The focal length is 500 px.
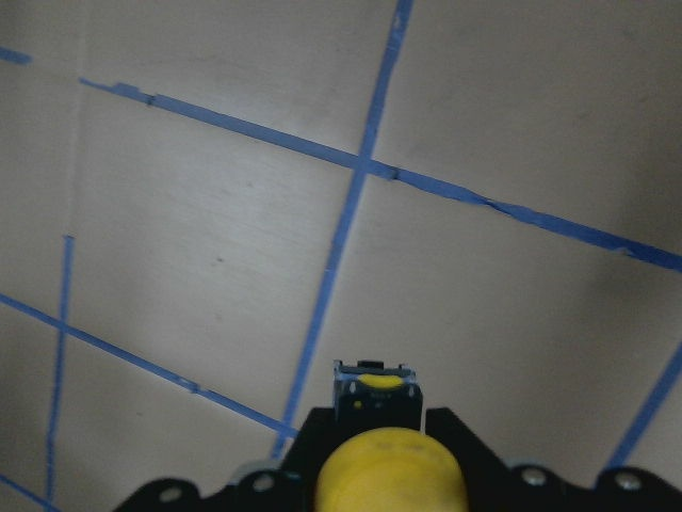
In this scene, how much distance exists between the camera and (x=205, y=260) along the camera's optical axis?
38.6 cm

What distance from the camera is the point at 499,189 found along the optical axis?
0.31 metres

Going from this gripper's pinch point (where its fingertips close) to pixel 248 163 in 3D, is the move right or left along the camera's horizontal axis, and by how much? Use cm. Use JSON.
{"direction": "left", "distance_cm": 7.9}

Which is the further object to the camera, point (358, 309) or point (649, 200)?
point (358, 309)

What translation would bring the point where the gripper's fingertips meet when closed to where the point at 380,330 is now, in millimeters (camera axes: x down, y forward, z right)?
(-4, 200, 16)

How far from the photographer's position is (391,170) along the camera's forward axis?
0.33m

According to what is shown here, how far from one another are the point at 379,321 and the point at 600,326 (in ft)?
0.47

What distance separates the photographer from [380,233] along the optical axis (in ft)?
1.12

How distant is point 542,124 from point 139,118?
0.927 feet

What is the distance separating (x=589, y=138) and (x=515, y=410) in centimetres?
18.8

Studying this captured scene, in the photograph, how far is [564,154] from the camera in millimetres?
297

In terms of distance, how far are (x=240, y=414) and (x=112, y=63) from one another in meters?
0.29

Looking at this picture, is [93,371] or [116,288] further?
[93,371]

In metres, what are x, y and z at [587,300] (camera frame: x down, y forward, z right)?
(0.028, 0.315, 0.156)

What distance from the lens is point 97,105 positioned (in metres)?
0.38

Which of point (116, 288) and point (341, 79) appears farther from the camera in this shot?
point (116, 288)

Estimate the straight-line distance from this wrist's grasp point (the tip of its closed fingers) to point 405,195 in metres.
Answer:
0.20

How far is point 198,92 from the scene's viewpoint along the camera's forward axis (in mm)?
351

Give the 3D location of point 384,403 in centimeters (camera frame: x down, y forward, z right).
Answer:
(4.3, 14.4, 1.2)

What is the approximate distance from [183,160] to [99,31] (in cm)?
11.0

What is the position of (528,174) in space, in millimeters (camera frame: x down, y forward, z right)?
(-50, 306, 114)

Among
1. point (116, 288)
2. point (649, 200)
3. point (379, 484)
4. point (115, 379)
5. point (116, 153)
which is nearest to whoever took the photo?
point (379, 484)

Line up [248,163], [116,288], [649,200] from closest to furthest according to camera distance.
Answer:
[649,200]
[248,163]
[116,288]

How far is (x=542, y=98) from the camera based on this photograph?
29.3 centimetres

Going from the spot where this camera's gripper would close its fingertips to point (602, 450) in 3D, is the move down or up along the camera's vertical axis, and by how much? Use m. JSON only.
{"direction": "down", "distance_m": 0.076}

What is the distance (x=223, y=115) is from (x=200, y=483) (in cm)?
32.3

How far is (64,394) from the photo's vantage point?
46.6cm
